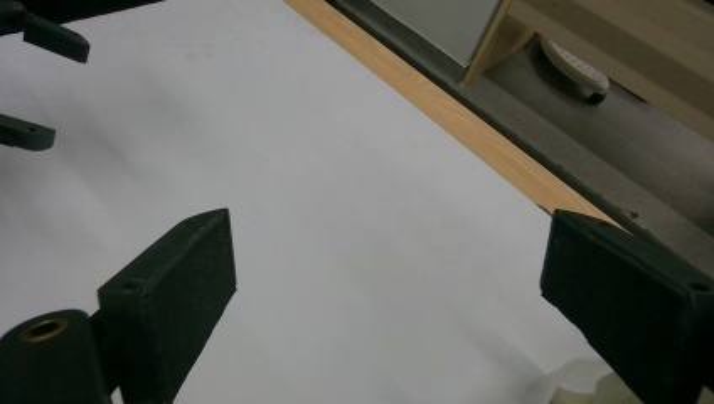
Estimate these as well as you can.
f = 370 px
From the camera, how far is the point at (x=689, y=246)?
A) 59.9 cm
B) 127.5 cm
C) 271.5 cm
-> B) 127.5 cm
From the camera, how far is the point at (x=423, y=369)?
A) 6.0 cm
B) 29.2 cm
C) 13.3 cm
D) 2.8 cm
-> B) 29.2 cm
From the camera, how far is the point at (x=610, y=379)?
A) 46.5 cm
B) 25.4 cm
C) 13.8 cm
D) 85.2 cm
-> B) 25.4 cm
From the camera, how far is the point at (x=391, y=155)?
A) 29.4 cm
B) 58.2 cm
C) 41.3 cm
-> C) 41.3 cm
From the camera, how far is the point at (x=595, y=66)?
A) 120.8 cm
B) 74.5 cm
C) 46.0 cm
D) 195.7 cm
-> A) 120.8 cm
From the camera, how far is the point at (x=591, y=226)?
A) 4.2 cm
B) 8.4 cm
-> B) 8.4 cm
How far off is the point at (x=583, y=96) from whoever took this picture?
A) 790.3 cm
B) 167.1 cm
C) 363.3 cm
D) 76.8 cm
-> B) 167.1 cm
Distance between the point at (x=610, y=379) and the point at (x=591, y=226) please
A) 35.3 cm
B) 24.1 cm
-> B) 24.1 cm
